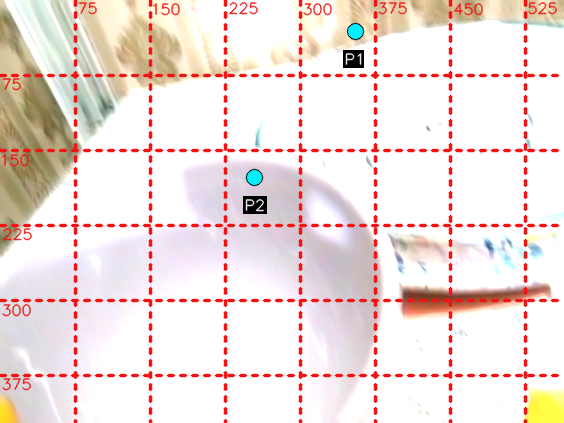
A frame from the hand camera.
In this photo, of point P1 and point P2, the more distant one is point P1.
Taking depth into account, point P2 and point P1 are 35.9 centimetres apart.
